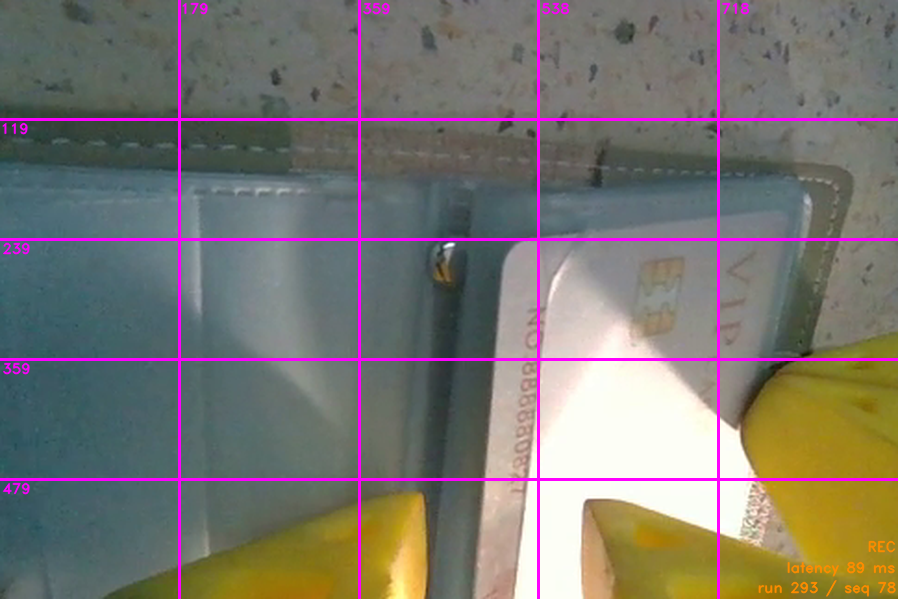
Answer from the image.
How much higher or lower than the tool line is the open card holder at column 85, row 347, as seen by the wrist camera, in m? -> up: 0.035
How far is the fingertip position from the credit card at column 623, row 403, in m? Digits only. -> 0.025
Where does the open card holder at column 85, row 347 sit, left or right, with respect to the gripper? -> left
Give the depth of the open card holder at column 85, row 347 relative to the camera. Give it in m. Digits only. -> 0.069
